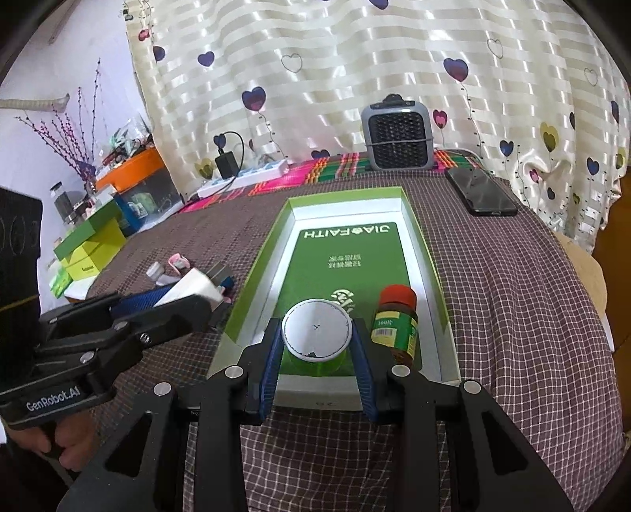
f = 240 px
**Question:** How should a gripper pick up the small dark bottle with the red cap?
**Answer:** Grip its sides gently, keeping it upright

**Question:** Who's closer to the camera, pixel [319, 357] or the red-capped bottle near [396, 323]? Answer in a sentence.
**Answer:** Pixel [319, 357] is in front.

**Question:** Using depth, how far is the red-capped bottle near [396, 323] from the white lid near [317, 329]? Tell me briefly.
**Answer:** Somewhere around 2.0 inches.

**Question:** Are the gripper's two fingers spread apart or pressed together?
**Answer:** Spread apart (open)

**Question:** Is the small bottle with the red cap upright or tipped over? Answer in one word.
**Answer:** Upright

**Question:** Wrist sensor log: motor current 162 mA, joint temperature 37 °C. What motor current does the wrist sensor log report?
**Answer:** 162 mA

